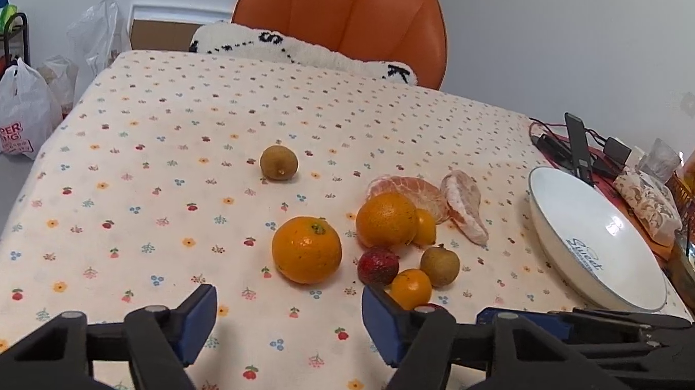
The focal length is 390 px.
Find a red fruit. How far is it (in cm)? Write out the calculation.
Pixel: (377, 266)
Edge pixels: (357, 264), (398, 268)
Apparent size = sqrt((398 - 357)^2 + (268 - 264)^2) = 41 px
Physical size ≈ 2.5 cm
Distance from the camera = focal length * physical size / apparent size = 390 * 2.5 / 41 = 23.8 cm
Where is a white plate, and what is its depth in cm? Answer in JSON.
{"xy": [600, 253], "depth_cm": 31.9}
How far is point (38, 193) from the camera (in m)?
0.219
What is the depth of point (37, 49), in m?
1.385
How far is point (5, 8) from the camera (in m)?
1.133
